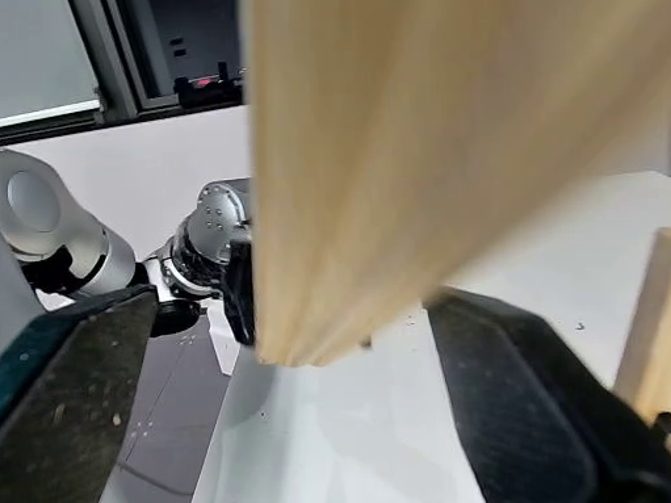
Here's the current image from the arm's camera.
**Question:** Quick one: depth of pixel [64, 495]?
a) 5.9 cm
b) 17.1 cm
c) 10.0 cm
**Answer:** a

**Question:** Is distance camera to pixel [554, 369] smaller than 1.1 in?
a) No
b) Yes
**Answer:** a

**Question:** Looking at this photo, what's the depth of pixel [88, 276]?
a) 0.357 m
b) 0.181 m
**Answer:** a

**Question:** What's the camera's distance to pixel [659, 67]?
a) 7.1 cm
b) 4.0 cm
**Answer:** a

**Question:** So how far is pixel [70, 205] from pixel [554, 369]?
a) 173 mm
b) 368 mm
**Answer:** b

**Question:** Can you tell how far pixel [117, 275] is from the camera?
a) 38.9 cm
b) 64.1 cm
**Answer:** a

